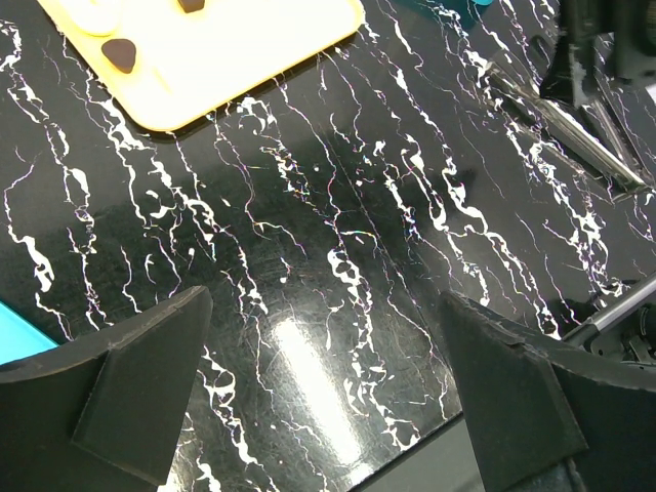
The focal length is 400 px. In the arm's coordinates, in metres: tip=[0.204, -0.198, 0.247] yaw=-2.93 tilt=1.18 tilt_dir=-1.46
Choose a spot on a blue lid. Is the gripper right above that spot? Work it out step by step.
Blue lid: pixel (22, 340)
Going straight down, the gripper lands at: (264, 344)
Gap right in the image ≈ -0.194 m
Gap up in the image ≈ -0.004 m
Image right, in the arm's axes = (cos(yaw), sin(yaw)) = (cos(-2.93), sin(-2.93)) = (-0.978, -0.210)
Image up, in the arm's axes = (-sin(yaw), cos(yaw)) = (0.210, -0.978)
Move = gap right × image right + gap up × image up = -0.194 × (-0.978, -0.210) + (-0.004) × (0.210, -0.978) = (0.189, 0.045) m
New position = tip + move = (0.204, -0.198) + (0.189, 0.045) = (0.393, -0.153) m
Length of the move = √(0.189² + 0.045²) = 0.194 m
Lined up (within 0.02 m)? 0.194 ≥ 0.02, so no
